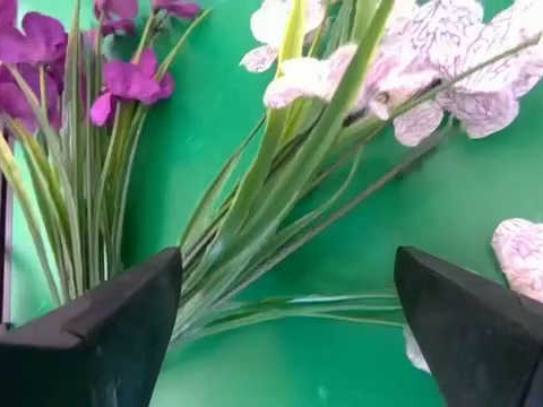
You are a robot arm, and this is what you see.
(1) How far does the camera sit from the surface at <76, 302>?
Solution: 2.7 in
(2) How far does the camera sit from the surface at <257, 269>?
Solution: 4.6 in
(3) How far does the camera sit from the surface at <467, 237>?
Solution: 4.0 in
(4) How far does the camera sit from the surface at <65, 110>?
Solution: 5.6 in
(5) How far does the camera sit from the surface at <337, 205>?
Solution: 4.6 in
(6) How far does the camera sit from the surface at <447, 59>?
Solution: 3.8 in
